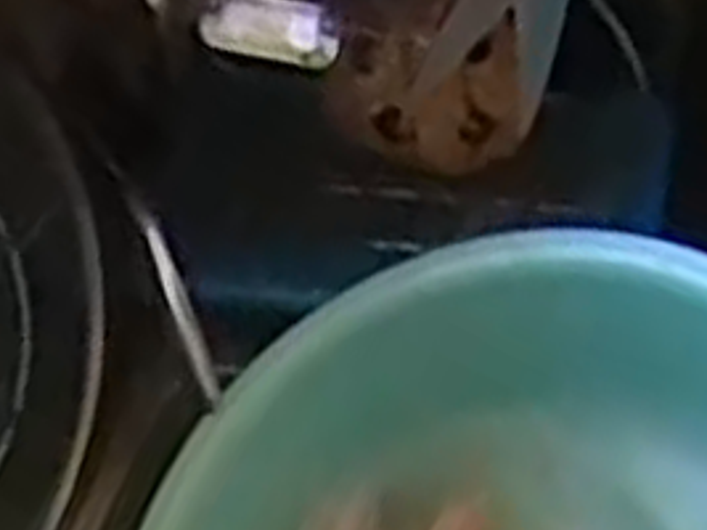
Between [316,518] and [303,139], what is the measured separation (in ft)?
0.610

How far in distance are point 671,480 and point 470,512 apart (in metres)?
0.101

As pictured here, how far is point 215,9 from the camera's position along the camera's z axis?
2.553 ft

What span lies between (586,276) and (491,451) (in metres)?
0.119

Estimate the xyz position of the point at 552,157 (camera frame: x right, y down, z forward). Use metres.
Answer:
(0.105, -0.057, 0.971)

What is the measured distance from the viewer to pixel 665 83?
3.059 feet

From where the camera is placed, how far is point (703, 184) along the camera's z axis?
3.165 feet

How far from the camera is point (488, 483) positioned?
892 millimetres

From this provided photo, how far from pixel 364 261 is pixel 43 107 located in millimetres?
174

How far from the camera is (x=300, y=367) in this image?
84.9cm

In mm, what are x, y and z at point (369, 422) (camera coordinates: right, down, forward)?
(8, 76, 882)

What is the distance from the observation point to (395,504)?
884 millimetres

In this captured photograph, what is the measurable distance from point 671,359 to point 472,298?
94 mm

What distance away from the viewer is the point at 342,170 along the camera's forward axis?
0.914 m

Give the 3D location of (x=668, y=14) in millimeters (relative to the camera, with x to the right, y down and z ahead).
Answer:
(156, -123, 905)

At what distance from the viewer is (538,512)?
0.890 m

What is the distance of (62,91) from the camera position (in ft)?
2.911
